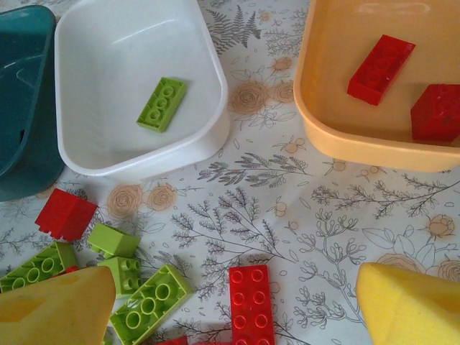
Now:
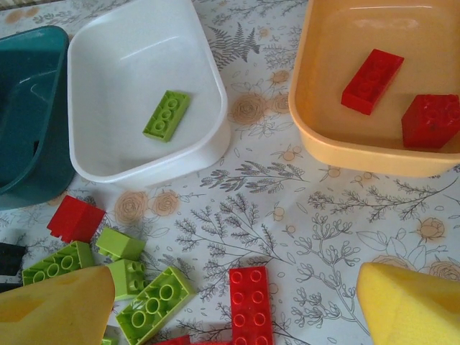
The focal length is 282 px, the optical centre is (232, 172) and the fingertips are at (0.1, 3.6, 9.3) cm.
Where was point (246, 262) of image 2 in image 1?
[247, 260]
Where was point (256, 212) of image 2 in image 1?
[257, 207]
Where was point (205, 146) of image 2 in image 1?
[203, 138]
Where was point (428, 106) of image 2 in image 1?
[441, 96]
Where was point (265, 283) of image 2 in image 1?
[266, 283]
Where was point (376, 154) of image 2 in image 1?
[384, 148]
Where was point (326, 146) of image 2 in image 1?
[331, 138]
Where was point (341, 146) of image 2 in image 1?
[347, 138]
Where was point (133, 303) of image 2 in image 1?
[127, 303]
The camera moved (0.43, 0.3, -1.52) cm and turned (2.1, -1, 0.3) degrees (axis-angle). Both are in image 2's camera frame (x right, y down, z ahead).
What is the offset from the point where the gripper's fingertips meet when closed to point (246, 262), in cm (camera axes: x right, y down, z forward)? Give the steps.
Same point in image 1: (247, 260)
Lens distortion: small
With the camera's turn undone = (247, 260) rotated by (-2.1, 1, -0.3) degrees = (253, 271)
Shift in y = 271 − 262 = 9 px, too small to triangulate
Estimated depth ≈ 25.9 cm
Right of the camera = (x − centre x) × depth / focal length = (246 − 232) × 25.9 / 282 = 1.3 cm
Down from the camera = (y − centre y) × depth / focal length = (262 − 172) × 25.9 / 282 = 8.3 cm
From the fingertips = (right, down, depth) − fingertips = (1.3, 8.3, 25.9) − (0.1, 3.6, 9.3) = (1.2, 4.7, 16.6) cm
Between the fingers? no
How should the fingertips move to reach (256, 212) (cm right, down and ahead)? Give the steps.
Same point in image 1: (257, 207)
Lens distortion: small
With the camera's turn undone = (257, 207) rotated by (-2.1, 1, -0.3) degrees = (262, 217)
Shift in x = 262 − 256 = 6 px, too small to triangulate
Estimated depth ≈ 27.6 cm
Right of the camera = (x − centre x) × depth / focal length = (256 − 232) × 27.6 / 282 = 2.3 cm
Down from the camera = (y − centre y) × depth / focal length = (212 − 172) × 27.6 / 282 = 3.9 cm
From the fingertips = (right, down, depth) − fingertips = (2.3, 3.9, 27.6) − (0.1, 3.6, 9.3) = (2.2, 0.3, 18.3) cm
Between the fingers? no
